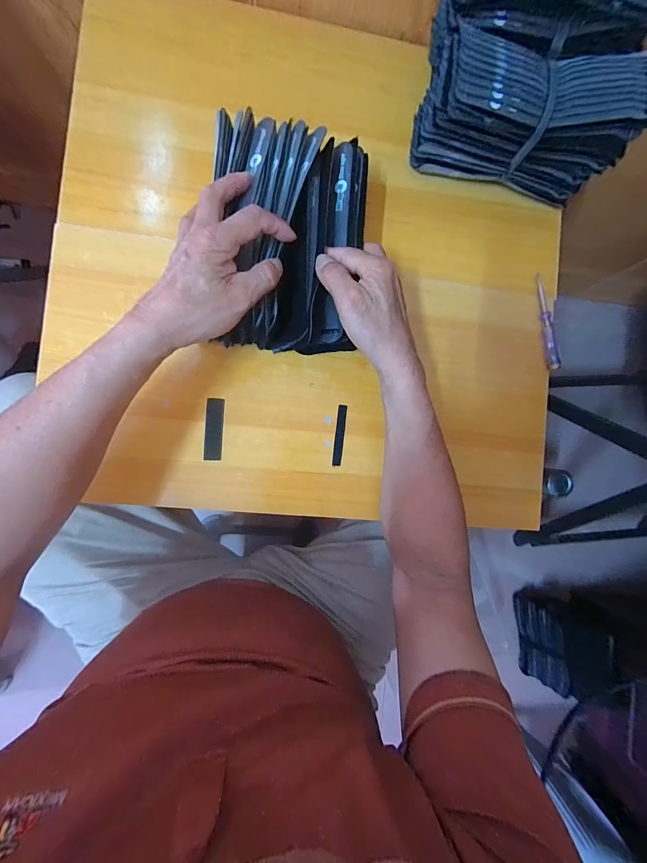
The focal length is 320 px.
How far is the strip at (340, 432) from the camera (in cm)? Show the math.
Edges: (342, 404), (335, 467)
Real span across the view ≈ 7.4 cm
Span in pixels = √((342 − 335)² + (467 − 404)²) = 63 px
Distance from the camera = focal length × real span / span in pixels = 320 × 7.4 / 63 = 37.6 cm
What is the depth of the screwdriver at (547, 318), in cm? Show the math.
Edges: (537, 276), (554, 371)
Real span across the view ≈ 12.0 cm
Span in pixels = √((554 − 537)² + (371 − 276)²) = 97 px
Distance from the camera = focal length × real span / span in pixels = 320 × 12.0 / 97 = 39.6 cm
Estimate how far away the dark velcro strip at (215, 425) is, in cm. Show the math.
Edges: (215, 398), (212, 461)
Real span across the view ≈ 7.2 cm
Span in pixels = √((215 − 212)² + (461 − 398)²) = 63 px
Distance from the camera = focal length × real span / span in pixels = 320 × 7.2 / 63 = 36.6 cm
